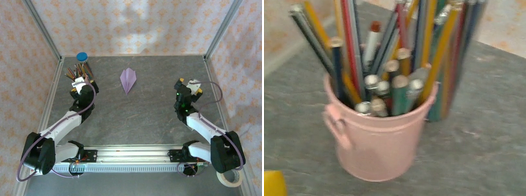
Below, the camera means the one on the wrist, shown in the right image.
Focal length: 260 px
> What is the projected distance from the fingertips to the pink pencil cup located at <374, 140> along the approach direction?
107 mm
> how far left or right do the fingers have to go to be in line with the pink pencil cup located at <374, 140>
29 mm left
